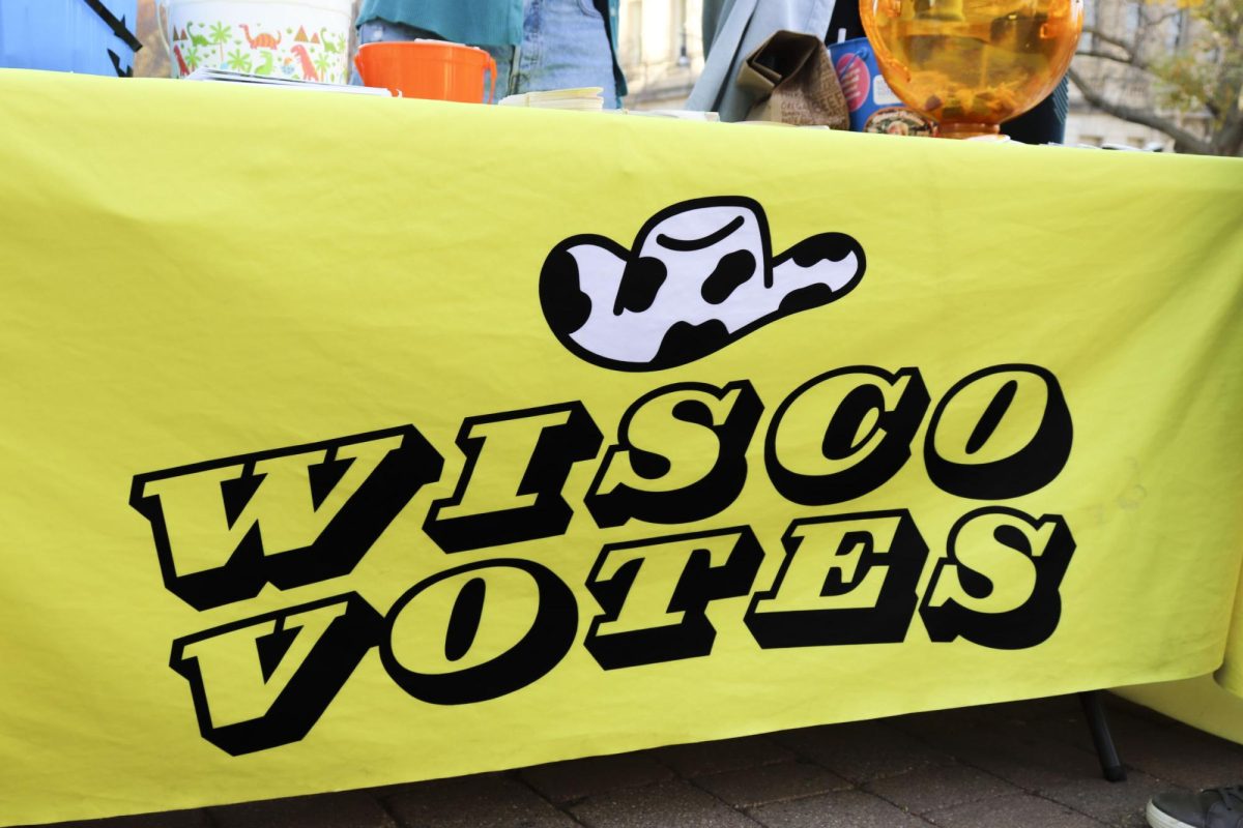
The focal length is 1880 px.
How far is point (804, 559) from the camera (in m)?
2.195
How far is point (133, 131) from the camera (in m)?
1.877
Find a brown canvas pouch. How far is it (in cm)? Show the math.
Pixel: (795, 82)
Edge pixels: (751, 52), (849, 123)
Size in the image = √((849 - 751)² + (123 - 52)²) = 121 px
Physical size ≈ 16.7 cm
Distance from the camera = focal length × physical size / size in the image = 1880 × 16.7 / 121 = 259.5 cm
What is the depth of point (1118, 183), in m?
2.260
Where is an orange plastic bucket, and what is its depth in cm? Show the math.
Pixel: (428, 69)
Edge pixels: (354, 61), (495, 77)
Size in the image = √((495 - 354)² + (77 - 61)²) = 142 px
Physical size ≈ 17.1 cm
Distance from the camera = focal length × physical size / size in the image = 1880 × 17.1 / 142 = 226.4 cm
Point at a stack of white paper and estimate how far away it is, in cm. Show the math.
Pixel: (282, 83)
Edge pixels: (185, 76), (392, 93)
Size in the image = √((392 - 185)² + (93 - 76)²) = 208 px
Physical size ≈ 22.3 cm
Distance from the camera = focal length × physical size / size in the image = 1880 × 22.3 / 208 = 201.6 cm
